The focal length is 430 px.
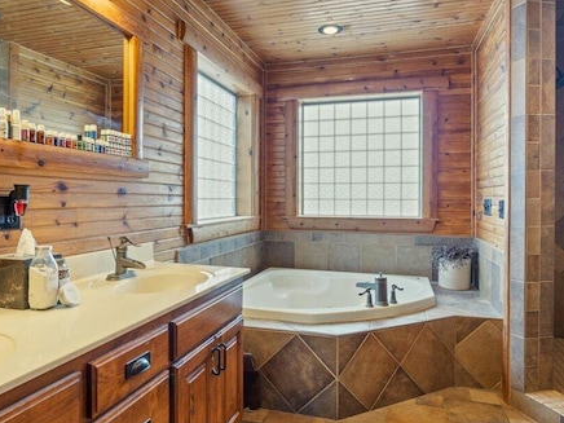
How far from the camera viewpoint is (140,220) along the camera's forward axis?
226cm

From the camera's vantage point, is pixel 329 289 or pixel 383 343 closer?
pixel 383 343

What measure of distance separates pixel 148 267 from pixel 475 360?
2127 millimetres

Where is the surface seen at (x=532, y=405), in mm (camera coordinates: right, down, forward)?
(1368, 1064, 2440)

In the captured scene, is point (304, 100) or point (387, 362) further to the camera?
point (304, 100)

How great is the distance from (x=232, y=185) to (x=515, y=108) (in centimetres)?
221

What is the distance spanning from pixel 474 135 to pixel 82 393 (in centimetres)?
357

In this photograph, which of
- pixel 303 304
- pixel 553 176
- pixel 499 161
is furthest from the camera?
pixel 303 304

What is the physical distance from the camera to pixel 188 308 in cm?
161

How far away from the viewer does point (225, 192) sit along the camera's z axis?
3.69m

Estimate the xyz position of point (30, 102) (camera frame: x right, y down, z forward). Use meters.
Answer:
(-0.91, -0.39, 1.53)

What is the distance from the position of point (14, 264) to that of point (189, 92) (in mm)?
1655

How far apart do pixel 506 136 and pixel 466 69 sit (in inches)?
54.2

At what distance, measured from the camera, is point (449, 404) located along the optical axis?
2617mm

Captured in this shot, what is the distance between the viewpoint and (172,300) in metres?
1.51

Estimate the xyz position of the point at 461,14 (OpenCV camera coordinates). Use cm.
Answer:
(128, -141, 318)

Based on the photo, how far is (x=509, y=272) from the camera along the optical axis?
2598mm

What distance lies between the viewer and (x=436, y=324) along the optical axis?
110 inches

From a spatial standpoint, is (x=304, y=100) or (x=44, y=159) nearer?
(x=44, y=159)

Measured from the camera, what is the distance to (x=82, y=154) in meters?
1.72

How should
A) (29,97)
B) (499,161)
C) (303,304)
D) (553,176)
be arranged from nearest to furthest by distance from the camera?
(29,97)
(553,176)
(499,161)
(303,304)

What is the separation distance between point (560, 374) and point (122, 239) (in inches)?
107

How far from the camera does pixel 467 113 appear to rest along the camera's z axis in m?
3.78
